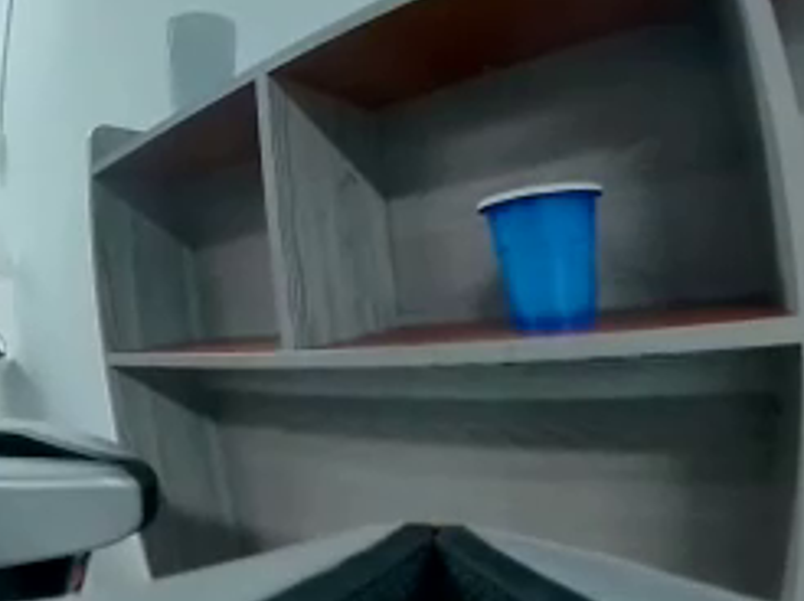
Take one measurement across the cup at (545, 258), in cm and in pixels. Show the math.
True size ≈ 5.6 cm
Endpoints: (495, 258), (596, 258)
Apparent size = 596 − 495 = 101 px
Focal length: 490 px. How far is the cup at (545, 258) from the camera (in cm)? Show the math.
Distance from the camera = focal length × true size / apparent size = 490 × 5.6 / 101 = 27.2 cm
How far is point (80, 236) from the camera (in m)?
0.799
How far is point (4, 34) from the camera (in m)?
1.138
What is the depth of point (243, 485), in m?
0.576
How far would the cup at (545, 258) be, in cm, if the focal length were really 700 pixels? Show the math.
Distance from the camera = focal length × true size / apparent size = 700 × 5.6 / 101 = 38.8 cm
